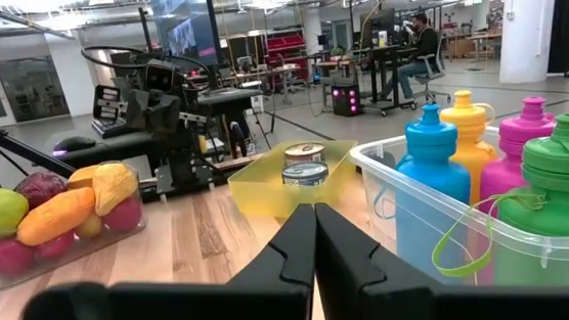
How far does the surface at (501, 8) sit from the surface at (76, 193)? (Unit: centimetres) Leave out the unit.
745.7
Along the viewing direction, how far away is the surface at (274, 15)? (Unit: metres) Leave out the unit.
5.784
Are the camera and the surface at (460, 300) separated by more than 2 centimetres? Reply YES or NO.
YES.
